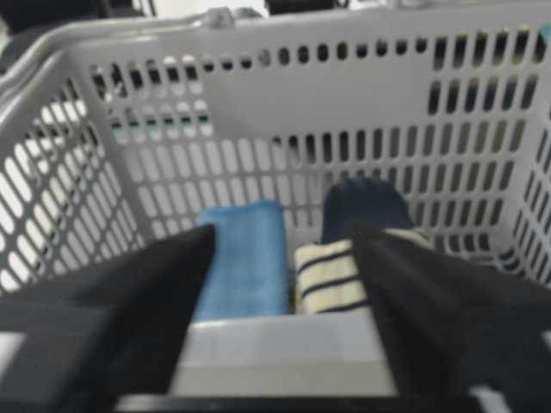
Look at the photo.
Out of pixel x=206, y=329 and pixel x=83, y=254, the one further from the camera is pixel x=83, y=254.
Pixel x=524, y=292 lies at roughly 91 mm from the camera.
Pixel x=201, y=212 lies at roughly 495 mm from the camera.
The nearer to the camera, of pixel x=217, y=350 and pixel x=36, y=207, is pixel x=217, y=350.
